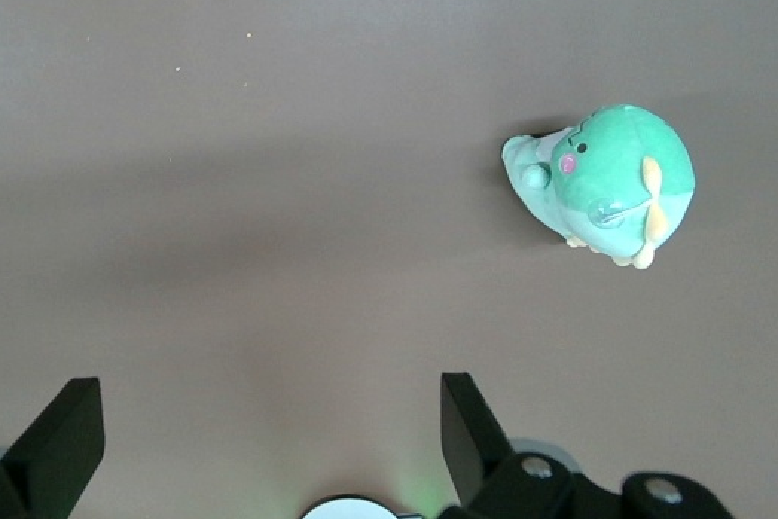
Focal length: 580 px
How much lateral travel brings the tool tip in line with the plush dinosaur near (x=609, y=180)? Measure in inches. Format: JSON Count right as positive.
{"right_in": 10}
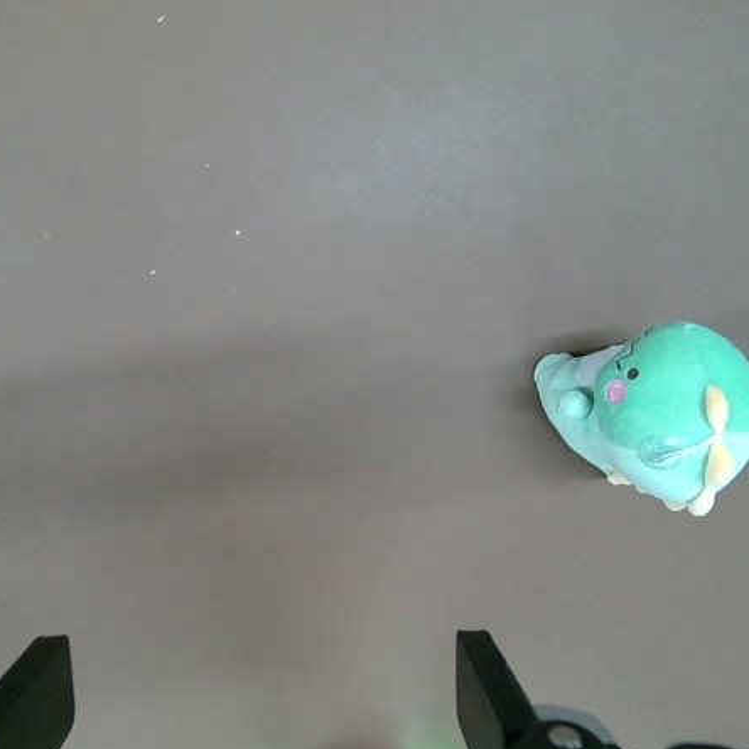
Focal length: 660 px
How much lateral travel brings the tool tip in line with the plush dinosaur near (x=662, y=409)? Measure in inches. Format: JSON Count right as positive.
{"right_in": 10}
